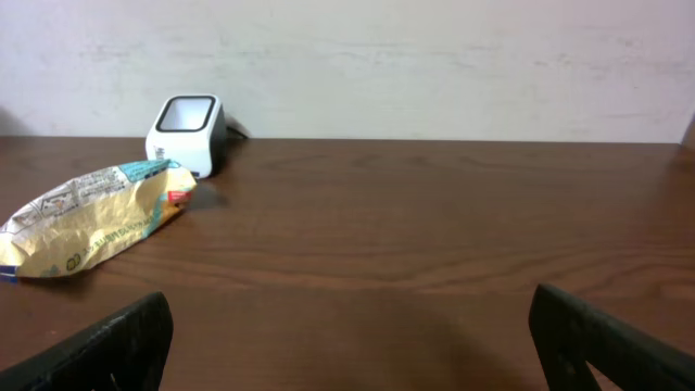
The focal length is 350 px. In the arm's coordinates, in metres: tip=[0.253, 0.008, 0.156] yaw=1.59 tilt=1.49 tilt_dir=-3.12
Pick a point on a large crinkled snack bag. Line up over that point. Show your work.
Large crinkled snack bag: at (104, 210)
Spot straight below the gripper: below the picture
Offset right in the picture ≈ -0.240 m
Offset up in the picture ≈ 0.228 m
Picture right, in the arm's axes = (cos(yaw), sin(yaw)) = (cos(1.59), sin(1.59)) = (-0.019, 1.000)
Picture up, in the arm's axes = (-sin(yaw), cos(yaw)) = (-1.000, -0.019)
Move = offset right × picture right + offset up × picture up = -0.240 × (-0.019, 1.000) + 0.228 × (-1.000, -0.019) = (-0.223, -0.244) m
New position = tip + move = (0.253, 0.008) + (-0.223, -0.244) = (0.030, -0.236) m
Length of the move = √((-0.223)² + (-0.244)²) = 0.331 m
Already lined up (within 0.02 m)? 0.331 ≥ 0.02, so no
